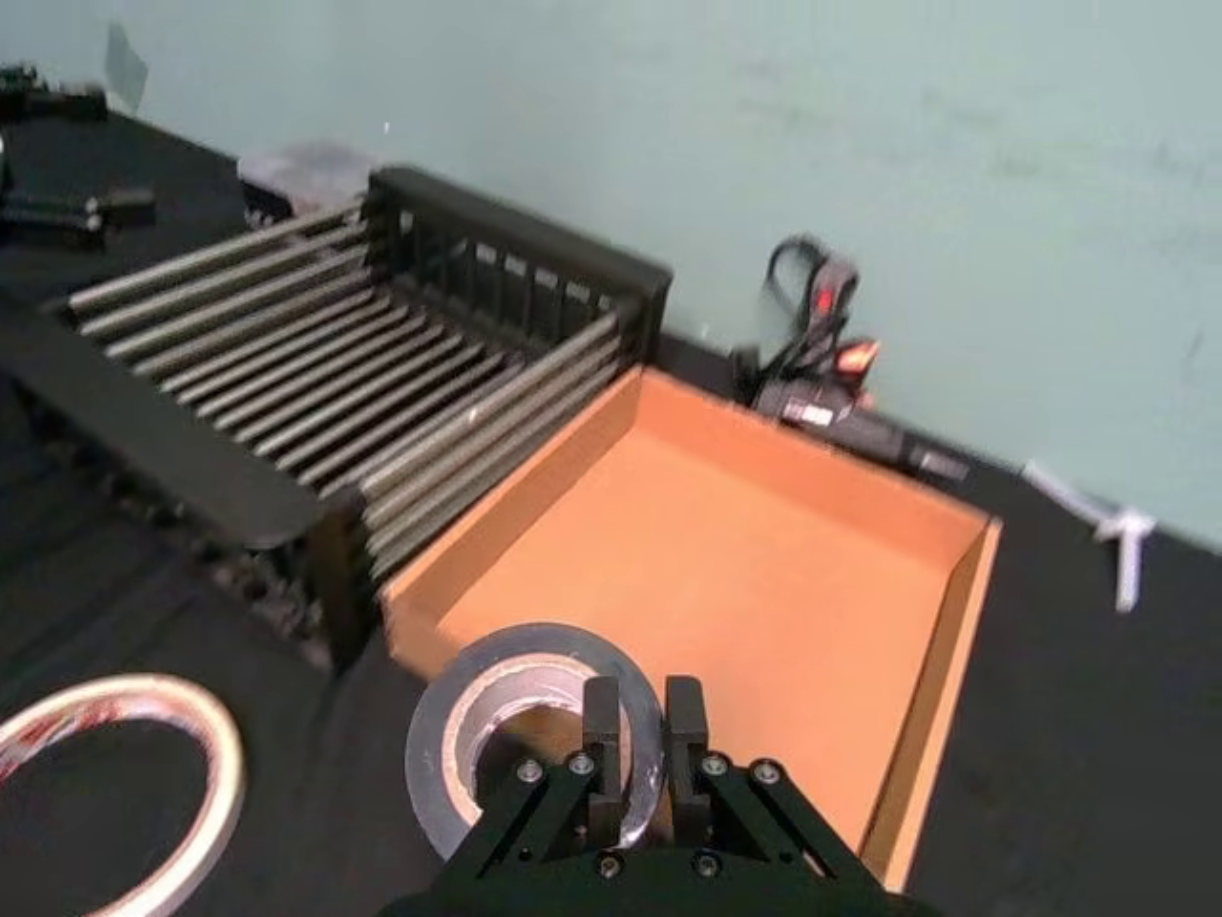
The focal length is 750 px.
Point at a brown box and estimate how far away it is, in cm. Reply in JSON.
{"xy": [774, 568], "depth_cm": 37.0}
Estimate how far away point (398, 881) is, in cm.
24.6
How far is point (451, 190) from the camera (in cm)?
46.2
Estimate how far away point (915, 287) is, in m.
0.43
